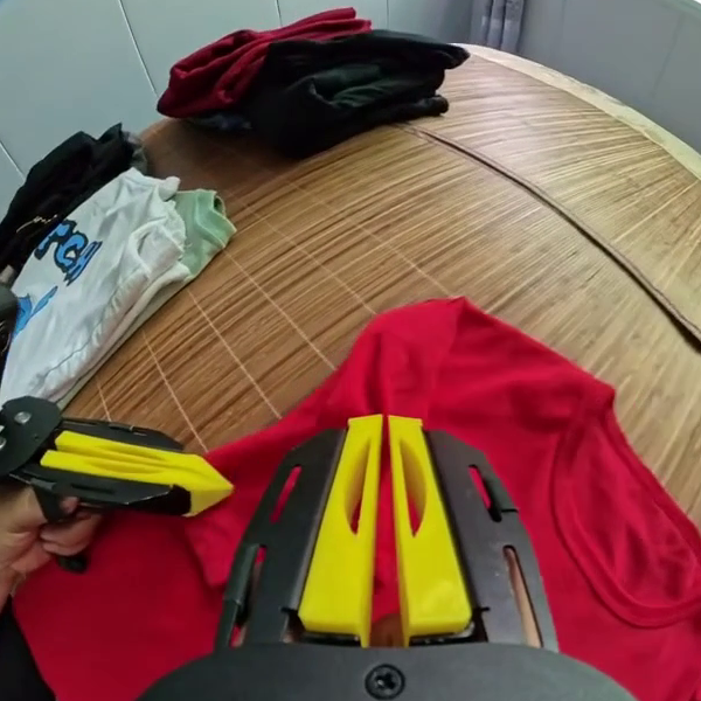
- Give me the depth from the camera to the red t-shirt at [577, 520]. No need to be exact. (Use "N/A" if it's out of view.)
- 7 inches.
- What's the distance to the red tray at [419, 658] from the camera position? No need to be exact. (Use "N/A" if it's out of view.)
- N/A
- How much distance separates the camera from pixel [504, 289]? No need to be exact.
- 11 inches.
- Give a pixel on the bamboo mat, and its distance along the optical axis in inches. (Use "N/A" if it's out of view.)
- [531, 205], 13 inches
